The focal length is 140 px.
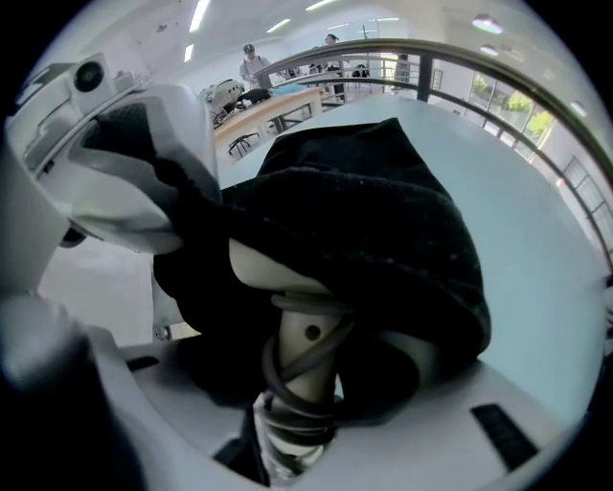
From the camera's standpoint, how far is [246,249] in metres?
0.077

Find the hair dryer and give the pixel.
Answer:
(305,346)

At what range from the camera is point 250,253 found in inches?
2.99

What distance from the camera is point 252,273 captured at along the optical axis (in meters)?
0.076

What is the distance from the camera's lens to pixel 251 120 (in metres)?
0.566

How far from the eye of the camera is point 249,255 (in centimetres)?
7.6
